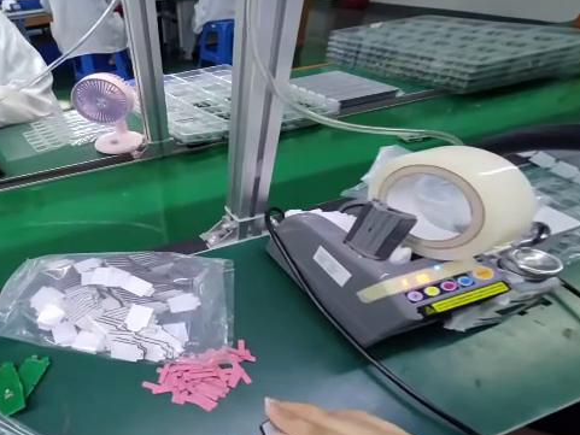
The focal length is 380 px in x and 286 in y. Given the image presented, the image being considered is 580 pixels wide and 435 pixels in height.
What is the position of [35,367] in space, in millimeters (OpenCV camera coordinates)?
(-264, 217, 340)

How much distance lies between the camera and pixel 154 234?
964mm

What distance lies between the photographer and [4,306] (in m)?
0.344

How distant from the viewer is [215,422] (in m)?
0.344

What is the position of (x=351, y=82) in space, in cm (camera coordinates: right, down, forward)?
(14.4, -47.7, 114.7)

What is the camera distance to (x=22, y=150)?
74.3 cm

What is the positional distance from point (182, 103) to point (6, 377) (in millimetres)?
859

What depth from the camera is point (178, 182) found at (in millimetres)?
870

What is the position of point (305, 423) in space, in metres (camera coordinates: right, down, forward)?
(0.009, 0.162, 0.233)

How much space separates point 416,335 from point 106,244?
2.232ft

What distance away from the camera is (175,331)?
0.401m

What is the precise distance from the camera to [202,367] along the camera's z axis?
0.377 metres

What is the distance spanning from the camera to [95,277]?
16.37 inches

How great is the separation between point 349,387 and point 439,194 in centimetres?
27.0

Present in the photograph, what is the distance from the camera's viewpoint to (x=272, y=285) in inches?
19.92
